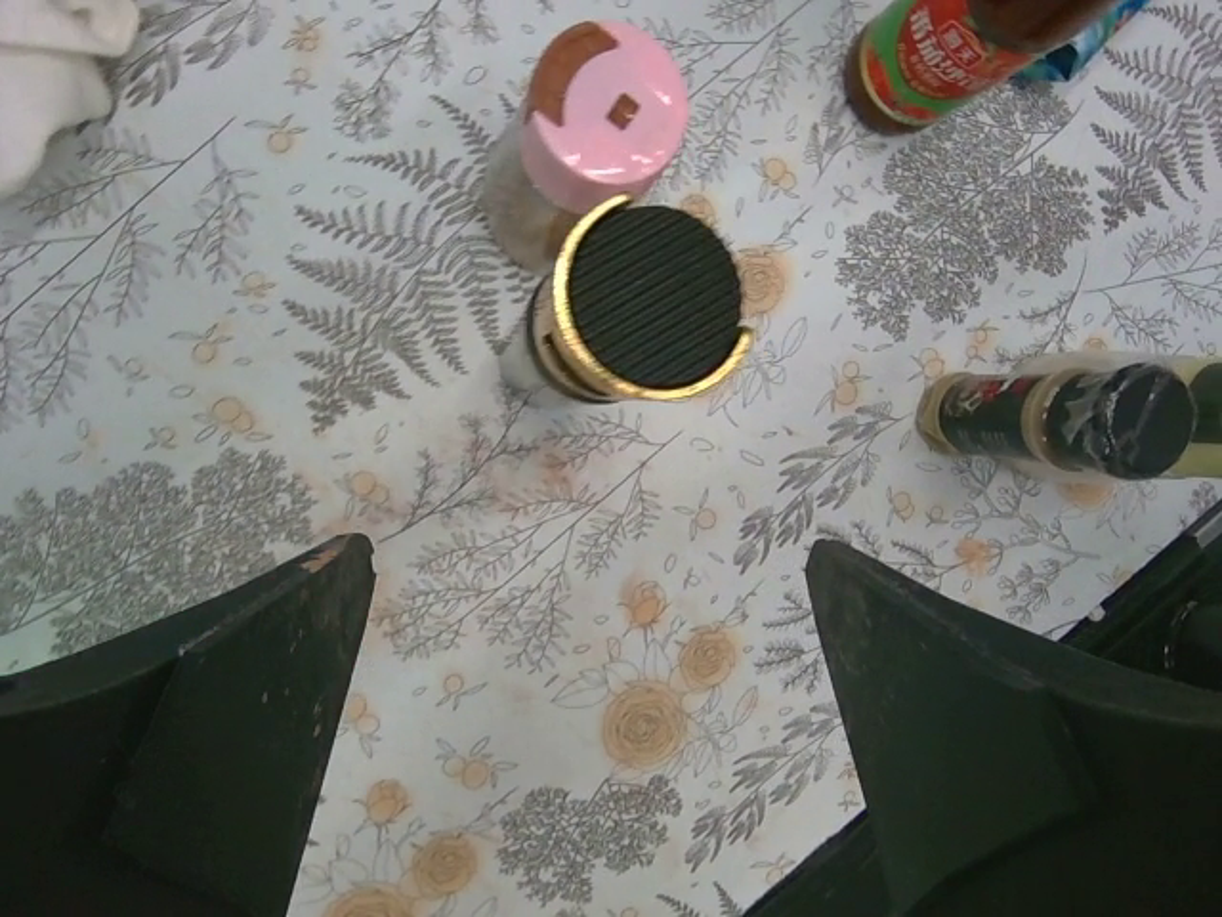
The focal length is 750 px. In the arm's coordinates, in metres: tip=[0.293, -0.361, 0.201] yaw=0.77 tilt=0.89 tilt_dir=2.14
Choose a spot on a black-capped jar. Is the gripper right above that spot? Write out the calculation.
Black-capped jar: pixel (634, 316)
Spot straight below the gripper: (496, 502)
Gap right in the picture ≈ 0.009 m
Gap up in the picture ≈ 0.048 m
Picture right, in the arm's axes = (cos(yaw), sin(yaw)) = (cos(0.77), sin(0.77)) = (0.718, 0.696)
Picture up, in the arm's axes = (-sin(yaw), cos(yaw)) = (-0.696, 0.718)
Move = gap right * picture right + gap up * picture up = 0.009 * (0.718, 0.696) + 0.048 * (-0.696, 0.718) = (-0.027, 0.041) m
Target = tip + move = (0.293, -0.361) + (-0.027, 0.041) = (0.266, -0.320) m
Distance to move = sqrt((-0.027)^2 + 0.041^2) = 0.049 m
Lined up (within 0.02 m)? 0.049 >= 0.02, so no
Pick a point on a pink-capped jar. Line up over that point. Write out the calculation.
Pink-capped jar: pixel (596, 134)
Spot straight below the gripper: (496, 502)
Gap right in the picture ≈ 0.016 m
Gap up in the picture ≈ 0.111 m
Picture right, in the arm's axes = (cos(yaw), sin(yaw)) = (cos(0.77), sin(0.77)) = (0.718, 0.696)
Picture up, in the arm's axes = (-sin(yaw), cos(yaw)) = (-0.696, 0.718)
Move = gap right * picture right + gap up * picture up = 0.016 * (0.718, 0.696) + 0.111 * (-0.696, 0.718) = (-0.066, 0.091) m
Target = tip + move = (0.293, -0.361) + (-0.066, 0.091) = (0.227, -0.270) m
Distance to move = sqrt((-0.066)^2 + 0.091^2) = 0.112 m
Lined up before moving (within 0.02 m)? 0.112 >= 0.02, so no
